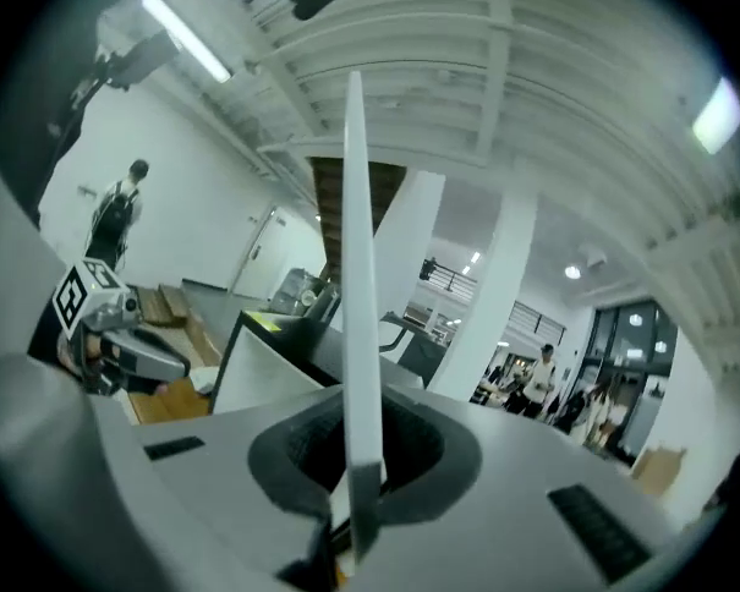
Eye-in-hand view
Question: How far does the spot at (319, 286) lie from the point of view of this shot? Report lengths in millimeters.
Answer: approximately 2548 millimeters

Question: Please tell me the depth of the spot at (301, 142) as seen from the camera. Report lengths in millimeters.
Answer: approximately 1668 millimeters

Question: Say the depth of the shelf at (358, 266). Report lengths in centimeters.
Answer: approximately 8.5 centimeters

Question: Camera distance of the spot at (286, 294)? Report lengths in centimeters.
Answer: approximately 257.9 centimeters

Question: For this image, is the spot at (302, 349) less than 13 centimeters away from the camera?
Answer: no

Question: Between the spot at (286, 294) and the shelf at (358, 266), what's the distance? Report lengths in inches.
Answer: approximately 109.2 inches

